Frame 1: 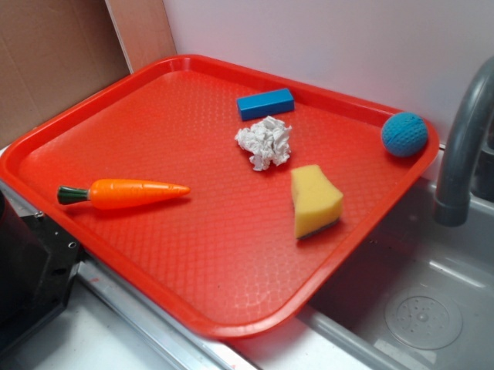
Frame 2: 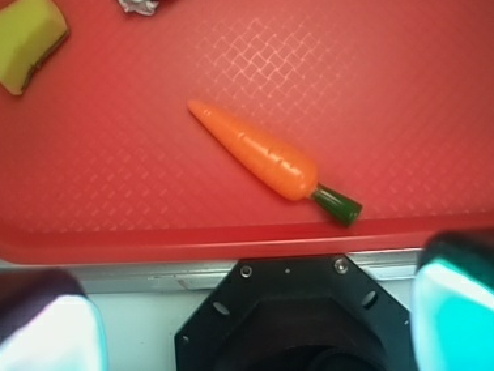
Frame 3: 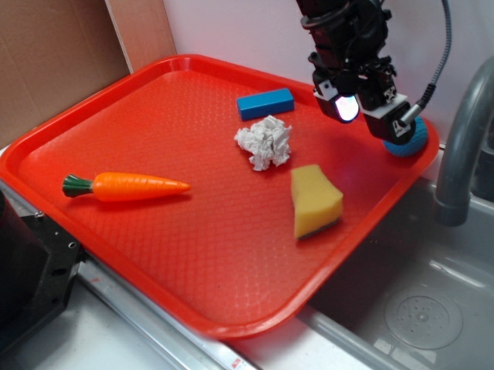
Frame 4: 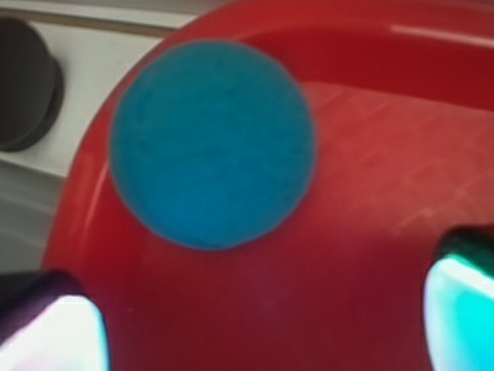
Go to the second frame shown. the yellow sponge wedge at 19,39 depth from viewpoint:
25.9cm
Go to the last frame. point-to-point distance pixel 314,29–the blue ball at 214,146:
4.2cm
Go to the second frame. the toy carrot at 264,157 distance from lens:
27.4cm
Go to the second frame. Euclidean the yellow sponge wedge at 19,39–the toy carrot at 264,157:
16.9cm
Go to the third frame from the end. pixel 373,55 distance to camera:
28.5cm
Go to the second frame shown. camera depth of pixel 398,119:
28.6cm
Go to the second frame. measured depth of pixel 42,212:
29.3cm
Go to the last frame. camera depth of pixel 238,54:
8.8cm
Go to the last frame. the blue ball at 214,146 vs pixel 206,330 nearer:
The blue ball at 214,146
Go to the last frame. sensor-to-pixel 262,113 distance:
8.6cm
